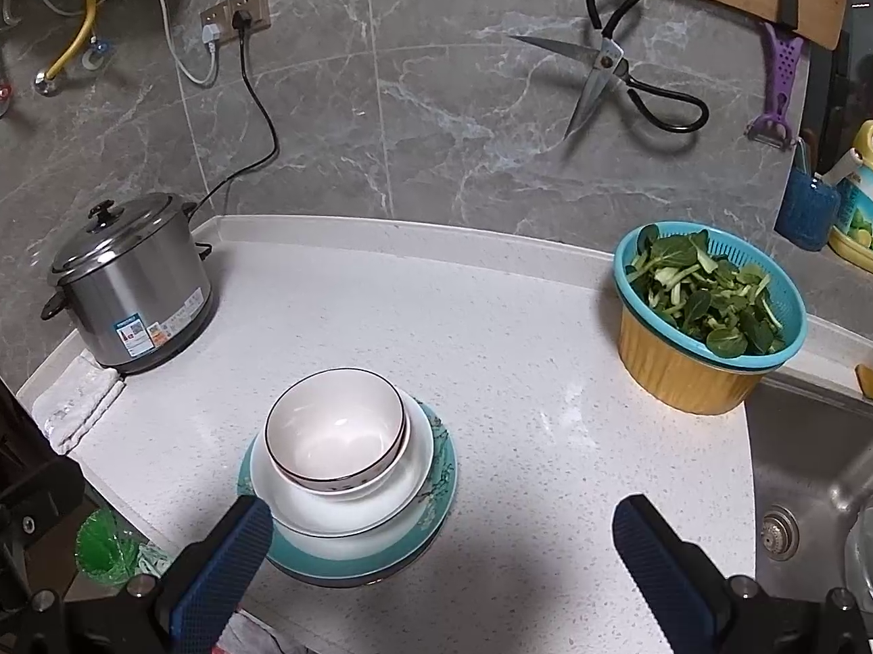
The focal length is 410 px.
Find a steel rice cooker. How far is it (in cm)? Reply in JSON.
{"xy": [129, 278], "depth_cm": 42.6}
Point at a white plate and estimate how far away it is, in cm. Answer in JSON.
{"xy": [305, 513], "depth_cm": 32.8}
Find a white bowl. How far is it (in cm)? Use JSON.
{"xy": [336, 430], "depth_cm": 34.0}
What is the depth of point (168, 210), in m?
0.46
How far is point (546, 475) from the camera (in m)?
0.38
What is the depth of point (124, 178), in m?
0.54
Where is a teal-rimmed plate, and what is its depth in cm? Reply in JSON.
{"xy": [321, 571], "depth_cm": 29.2}
